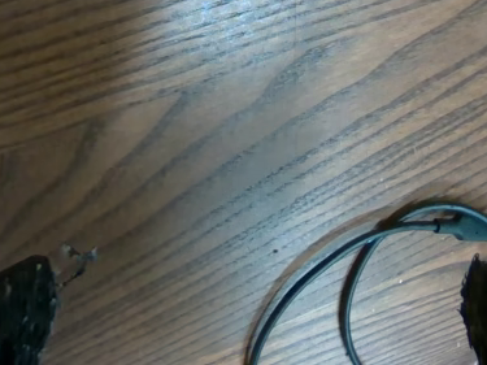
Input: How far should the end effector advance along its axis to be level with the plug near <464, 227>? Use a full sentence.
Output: Only counting the approach direction, the plug near <464, 227> is forward of the fingertip plane by 0.087 metres.
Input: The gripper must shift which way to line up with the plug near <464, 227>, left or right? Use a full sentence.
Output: Relative to the gripper, the plug near <464, 227> is on the right.
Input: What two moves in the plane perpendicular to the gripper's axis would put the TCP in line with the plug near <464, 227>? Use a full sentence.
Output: To center the plug near <464, 227> on the tool axis, the gripper moves 0.094 metres right and 0.055 metres down.
